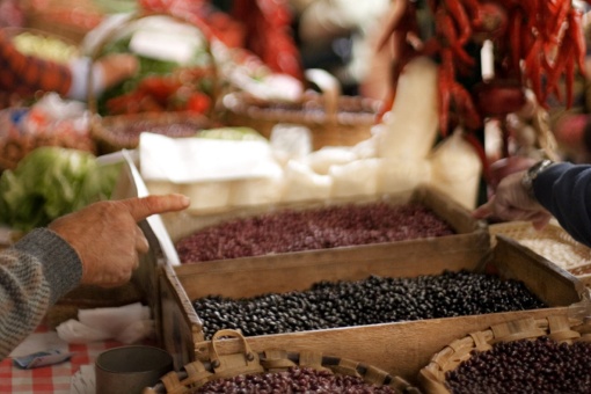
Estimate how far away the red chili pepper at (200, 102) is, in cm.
420.7
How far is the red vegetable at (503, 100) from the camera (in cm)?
250.6
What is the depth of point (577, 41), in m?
2.400
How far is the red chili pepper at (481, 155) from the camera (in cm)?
258.0
